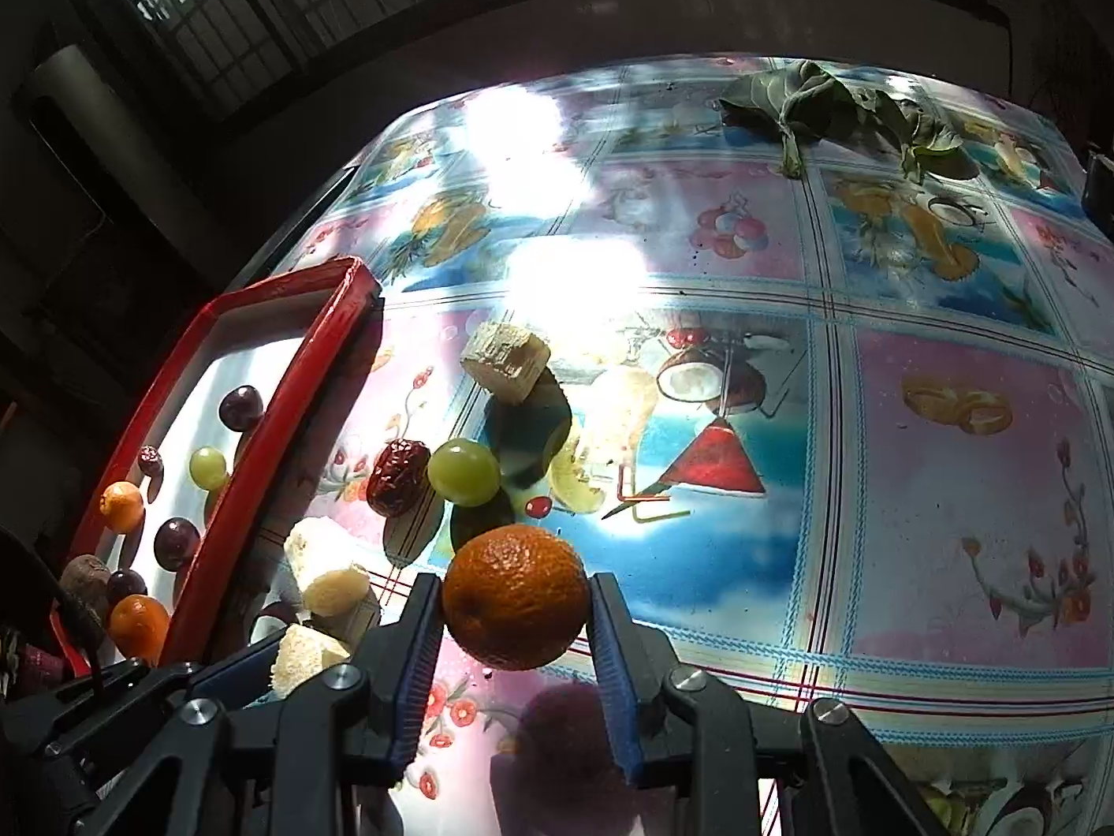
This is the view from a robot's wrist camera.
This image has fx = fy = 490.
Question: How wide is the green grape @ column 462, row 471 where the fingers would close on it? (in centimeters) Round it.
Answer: 3 centimeters

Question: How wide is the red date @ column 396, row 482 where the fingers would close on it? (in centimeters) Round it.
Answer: 2 centimeters

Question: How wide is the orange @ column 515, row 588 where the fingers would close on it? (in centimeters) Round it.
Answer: 3 centimeters

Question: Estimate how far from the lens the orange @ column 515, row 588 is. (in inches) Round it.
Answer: 4 inches

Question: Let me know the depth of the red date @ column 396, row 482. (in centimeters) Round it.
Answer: 17 centimeters

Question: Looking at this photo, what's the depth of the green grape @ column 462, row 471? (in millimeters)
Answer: 163 millimeters

